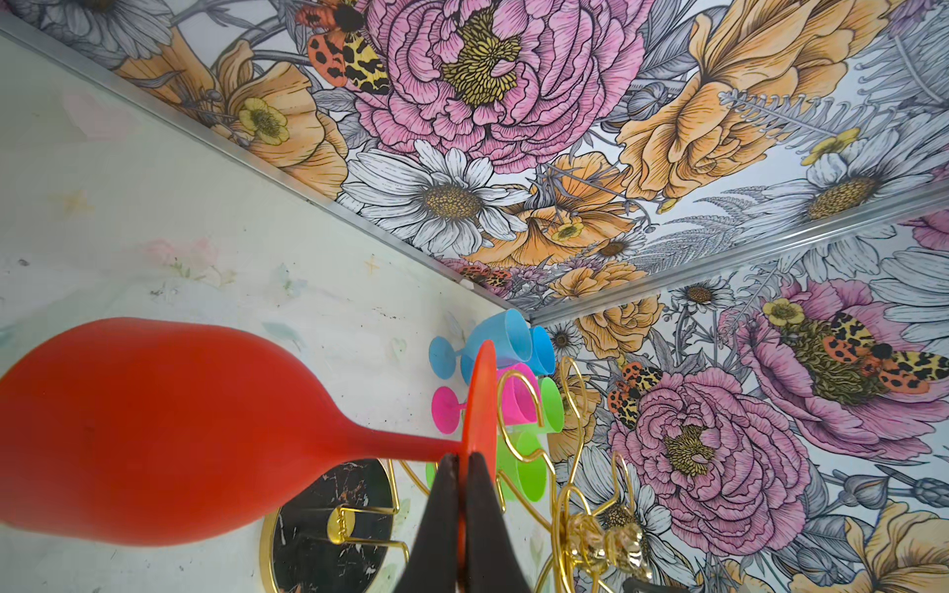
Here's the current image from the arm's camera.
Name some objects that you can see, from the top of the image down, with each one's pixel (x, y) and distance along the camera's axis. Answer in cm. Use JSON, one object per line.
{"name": "gold metal rack", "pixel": [340, 523], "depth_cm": 37.4}
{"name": "gold metal rack", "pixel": [579, 541], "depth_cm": 22.3}

